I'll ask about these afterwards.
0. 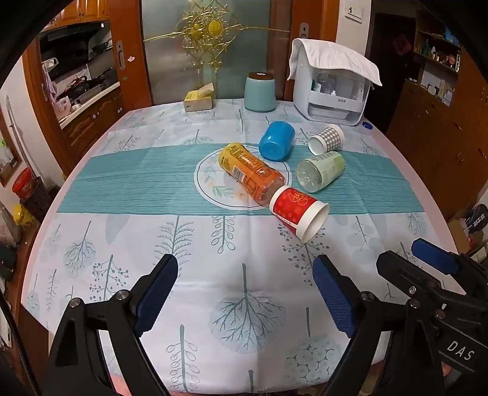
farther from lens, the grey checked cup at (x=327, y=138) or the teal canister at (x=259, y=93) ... the teal canister
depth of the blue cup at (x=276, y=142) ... 0.381 m
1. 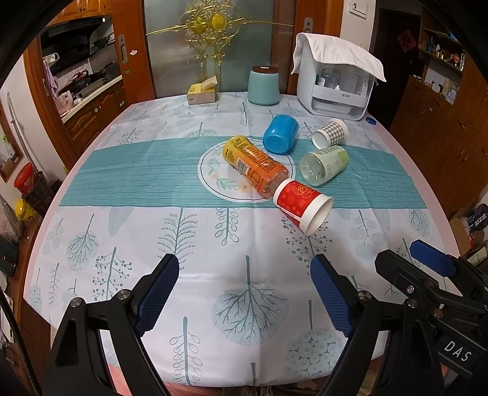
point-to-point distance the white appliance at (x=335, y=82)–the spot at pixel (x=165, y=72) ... 0.683 m
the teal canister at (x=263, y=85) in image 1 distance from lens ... 0.528 m
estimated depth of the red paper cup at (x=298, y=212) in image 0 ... 0.258 m
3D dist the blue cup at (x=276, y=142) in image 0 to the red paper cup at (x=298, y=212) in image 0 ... 0.191 m
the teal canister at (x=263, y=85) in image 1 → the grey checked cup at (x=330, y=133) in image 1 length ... 0.298 m
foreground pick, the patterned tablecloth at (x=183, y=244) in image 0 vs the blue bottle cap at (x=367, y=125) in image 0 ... the patterned tablecloth
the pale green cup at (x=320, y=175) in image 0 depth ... 0.313 m
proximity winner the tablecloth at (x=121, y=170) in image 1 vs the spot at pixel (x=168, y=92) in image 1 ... the tablecloth at (x=121, y=170) in image 1
